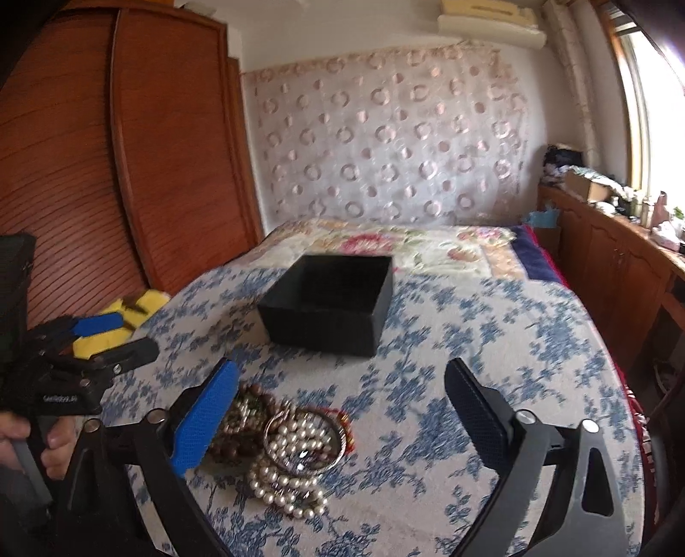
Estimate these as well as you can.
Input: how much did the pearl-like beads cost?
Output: Can't tell from the photo.
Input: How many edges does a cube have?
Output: 12 edges
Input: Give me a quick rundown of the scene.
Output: It's a bedroom seen from a gripper, with a bed under a blue floral cover. An open black box and a pile of beaded jewelry sit on the bed. There's a wooden sliding-door wardrobe on the left and a cluttered wooden counter by the window on the right.
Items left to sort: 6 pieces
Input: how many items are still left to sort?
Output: 6 pieces
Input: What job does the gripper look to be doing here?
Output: Probably putting jewelry into the black box.
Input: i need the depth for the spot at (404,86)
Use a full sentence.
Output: The camera is separated from the spot at (404,86) by 1.535 meters.
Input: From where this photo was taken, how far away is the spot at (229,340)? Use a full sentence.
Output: The spot at (229,340) lies at roughly 0.312 meters from the camera.
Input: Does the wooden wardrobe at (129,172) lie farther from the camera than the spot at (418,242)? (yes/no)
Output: no
